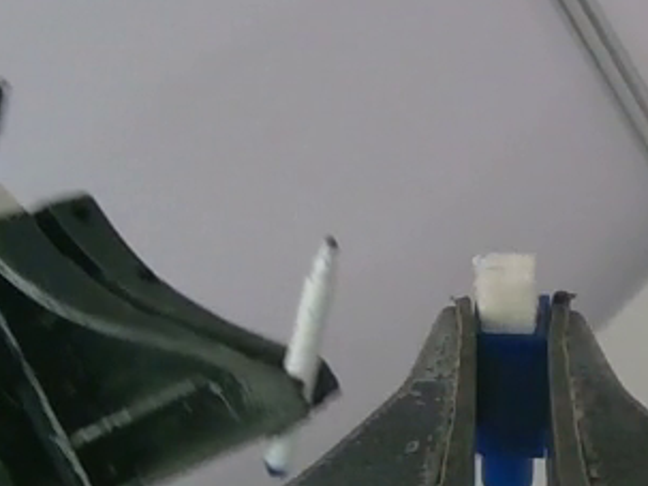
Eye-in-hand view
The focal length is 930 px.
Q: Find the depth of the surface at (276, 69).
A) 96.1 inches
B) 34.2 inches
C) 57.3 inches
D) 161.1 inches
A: B
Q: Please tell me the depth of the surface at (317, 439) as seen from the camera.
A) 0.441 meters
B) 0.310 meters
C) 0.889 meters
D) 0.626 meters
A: C
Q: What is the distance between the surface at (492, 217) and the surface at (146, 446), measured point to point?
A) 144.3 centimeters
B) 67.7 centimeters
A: B
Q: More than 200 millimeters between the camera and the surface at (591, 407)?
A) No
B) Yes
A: A
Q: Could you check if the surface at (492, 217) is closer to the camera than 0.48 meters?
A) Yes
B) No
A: B
